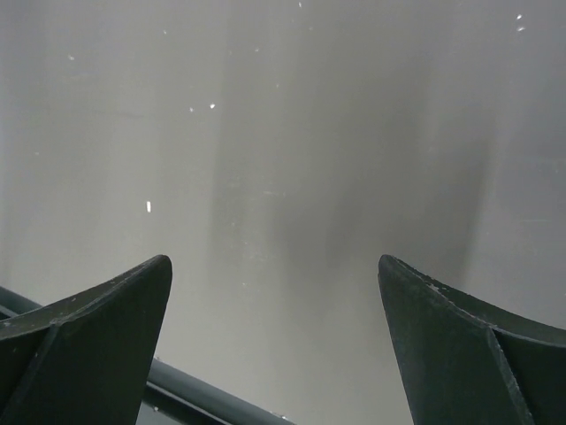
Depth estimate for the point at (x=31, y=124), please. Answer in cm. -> Approx. 31 cm
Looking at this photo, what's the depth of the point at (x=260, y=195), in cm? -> Approx. 22 cm
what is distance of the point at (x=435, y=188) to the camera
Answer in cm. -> Approx. 17 cm
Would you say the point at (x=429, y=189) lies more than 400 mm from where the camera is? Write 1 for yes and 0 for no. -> 0
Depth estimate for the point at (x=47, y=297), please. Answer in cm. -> Approx. 32 cm
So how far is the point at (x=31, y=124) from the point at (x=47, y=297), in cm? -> Approx. 16 cm
